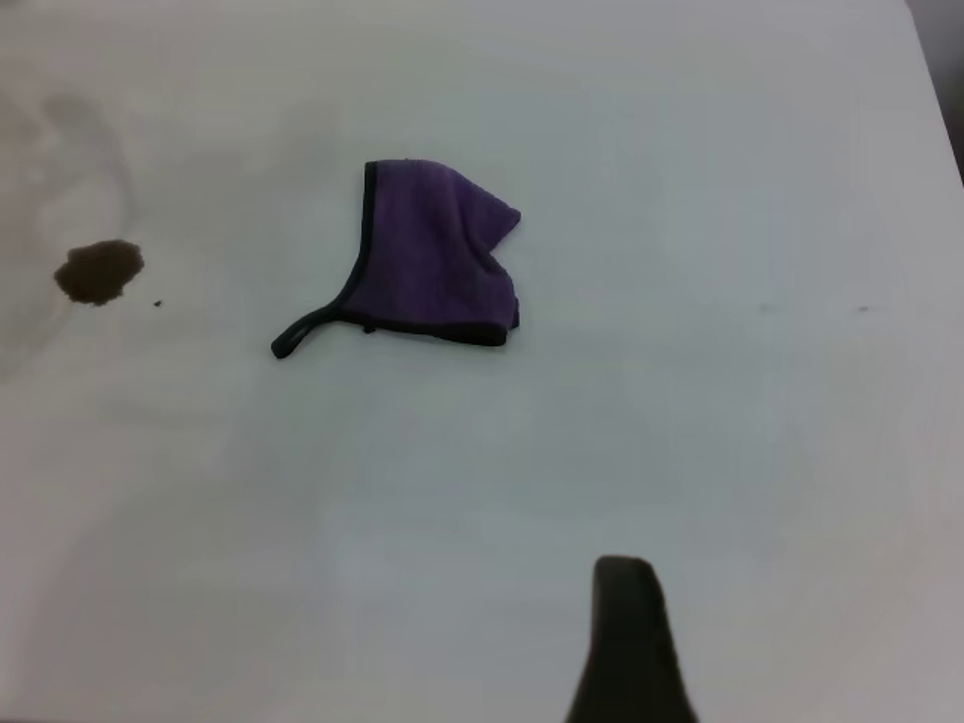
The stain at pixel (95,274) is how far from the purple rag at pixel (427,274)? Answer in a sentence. The distance of the purple rag at pixel (427,274) from the stain at pixel (95,274) is about 20.9 cm.
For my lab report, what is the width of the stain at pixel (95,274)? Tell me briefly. The width of the stain at pixel (95,274) is 5.2 cm.
